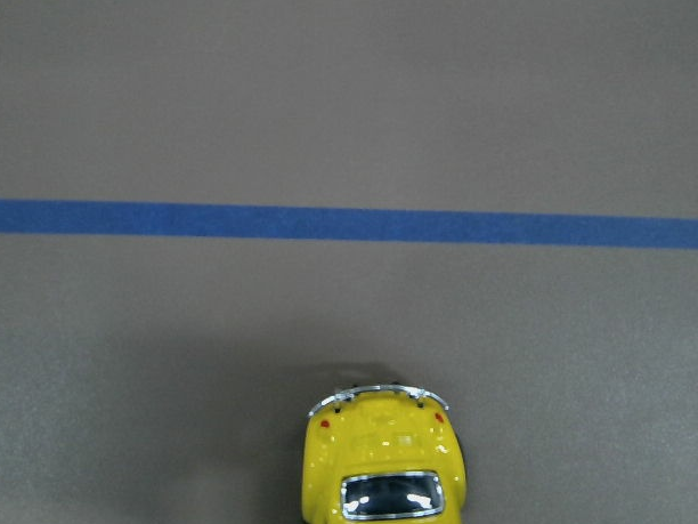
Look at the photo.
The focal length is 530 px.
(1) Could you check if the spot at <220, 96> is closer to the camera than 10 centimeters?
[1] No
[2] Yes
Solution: [1] No
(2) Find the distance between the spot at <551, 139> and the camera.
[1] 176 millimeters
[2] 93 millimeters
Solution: [1] 176 millimeters
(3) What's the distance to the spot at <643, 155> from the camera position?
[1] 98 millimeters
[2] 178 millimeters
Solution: [2] 178 millimeters
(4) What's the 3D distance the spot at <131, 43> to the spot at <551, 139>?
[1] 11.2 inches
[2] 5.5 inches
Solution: [2] 5.5 inches
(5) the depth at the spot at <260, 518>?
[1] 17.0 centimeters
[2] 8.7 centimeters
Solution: [1] 17.0 centimeters
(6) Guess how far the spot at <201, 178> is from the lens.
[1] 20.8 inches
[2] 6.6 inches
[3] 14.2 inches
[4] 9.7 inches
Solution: [2] 6.6 inches
